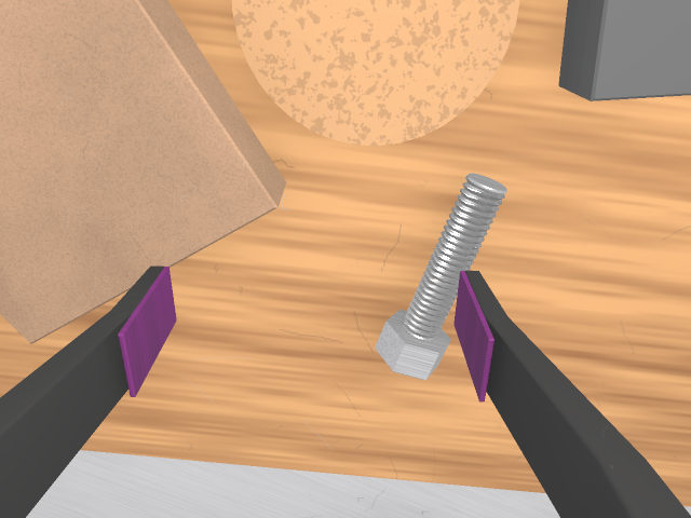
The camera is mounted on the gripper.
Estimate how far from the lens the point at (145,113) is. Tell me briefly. Depth: 0.169 m.
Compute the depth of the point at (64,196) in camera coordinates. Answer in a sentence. I'd estimate 0.182 m.
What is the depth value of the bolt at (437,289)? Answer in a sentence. It's about 0.207 m away.
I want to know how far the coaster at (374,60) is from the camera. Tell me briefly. Estimated at 0.184 m.
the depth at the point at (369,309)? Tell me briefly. 0.233 m, roughly.
